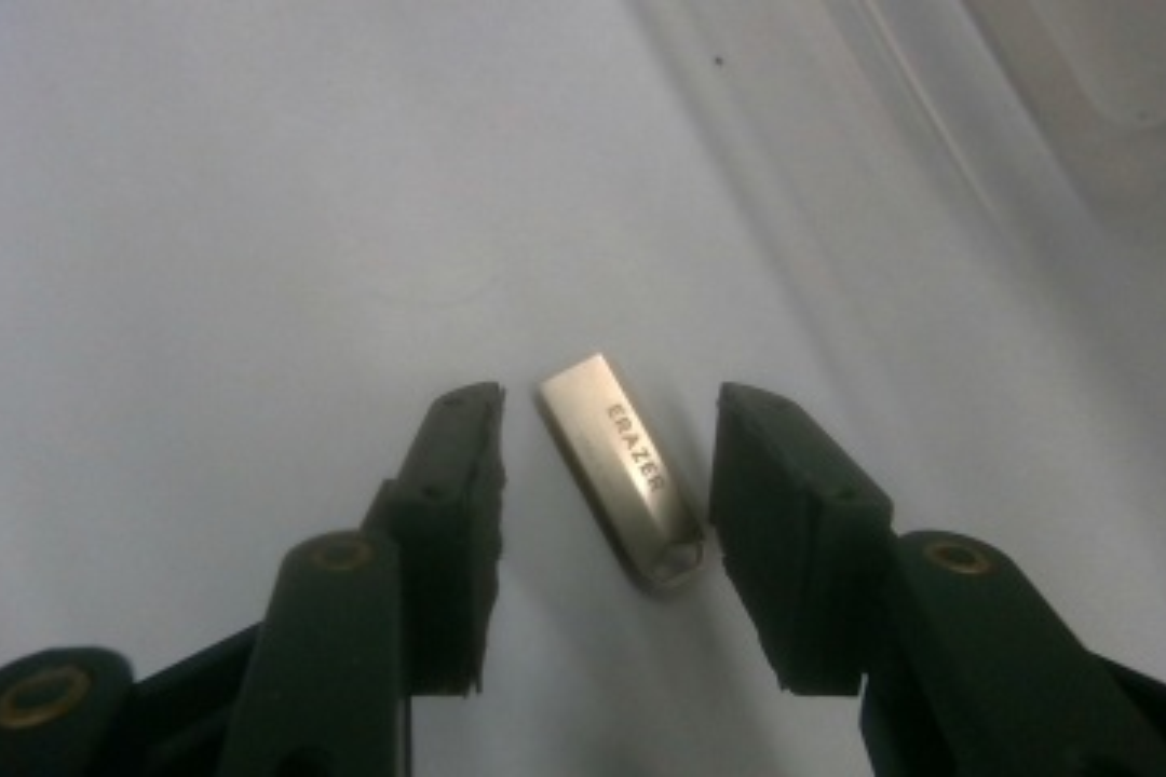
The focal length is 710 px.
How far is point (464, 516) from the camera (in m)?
0.07
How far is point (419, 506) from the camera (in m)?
0.07
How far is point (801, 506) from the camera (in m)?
0.07
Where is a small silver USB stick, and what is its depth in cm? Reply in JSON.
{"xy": [623, 474], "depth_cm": 11.3}
